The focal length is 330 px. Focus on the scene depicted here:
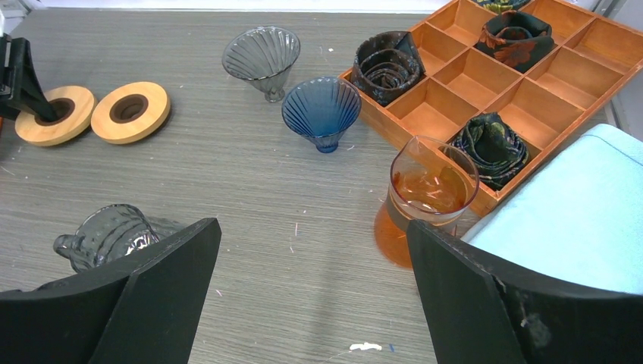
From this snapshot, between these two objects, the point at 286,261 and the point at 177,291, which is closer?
the point at 177,291

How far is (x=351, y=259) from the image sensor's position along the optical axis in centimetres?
37.5

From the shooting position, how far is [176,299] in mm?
105

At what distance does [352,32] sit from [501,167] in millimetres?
363

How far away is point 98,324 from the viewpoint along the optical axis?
0.068 metres

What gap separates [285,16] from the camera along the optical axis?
62.0cm

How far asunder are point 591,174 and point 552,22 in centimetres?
29.8

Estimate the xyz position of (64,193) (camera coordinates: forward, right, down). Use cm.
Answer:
(46.6, -36.4, 1.1)

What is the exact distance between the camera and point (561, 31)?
0.494m

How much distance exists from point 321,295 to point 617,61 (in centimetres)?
52.9

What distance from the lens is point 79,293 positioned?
2.53 inches

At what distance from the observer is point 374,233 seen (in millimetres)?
381

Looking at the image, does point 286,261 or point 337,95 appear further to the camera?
point 337,95

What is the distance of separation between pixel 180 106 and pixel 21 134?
241mm

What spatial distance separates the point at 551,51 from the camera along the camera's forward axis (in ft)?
1.419

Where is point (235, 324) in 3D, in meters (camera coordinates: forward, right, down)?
(0.353, -0.089, 0.150)

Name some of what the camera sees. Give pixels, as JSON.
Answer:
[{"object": "orange glass server", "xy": [428, 197]}]

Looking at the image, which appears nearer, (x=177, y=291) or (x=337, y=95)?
(x=177, y=291)
